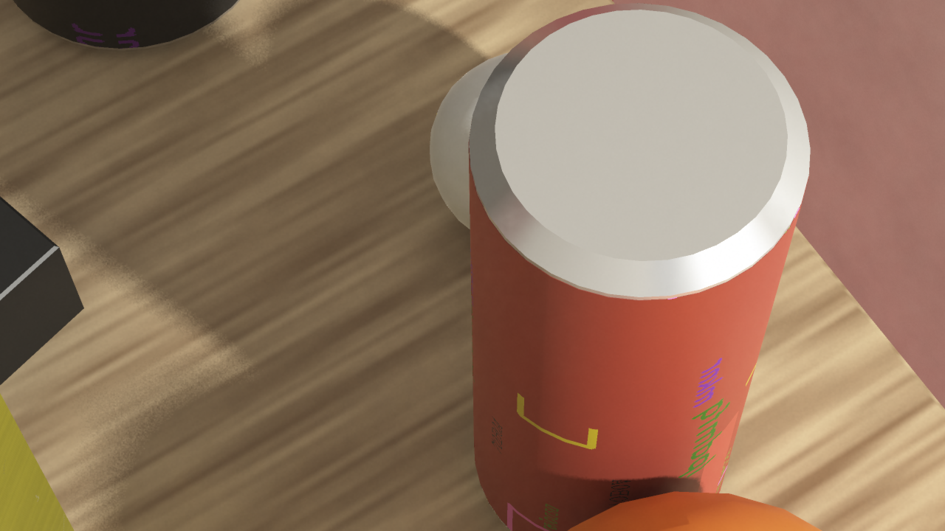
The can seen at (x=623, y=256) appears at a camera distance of 11.9 in.
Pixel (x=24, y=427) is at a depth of 17.1 in.
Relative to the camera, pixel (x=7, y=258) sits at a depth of 16.5 in.
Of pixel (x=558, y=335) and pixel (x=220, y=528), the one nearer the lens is pixel (x=558, y=335).
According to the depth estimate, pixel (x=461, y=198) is 16.9 in from the camera.
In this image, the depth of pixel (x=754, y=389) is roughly 17.2 in.
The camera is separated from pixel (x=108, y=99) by 18.6 in.
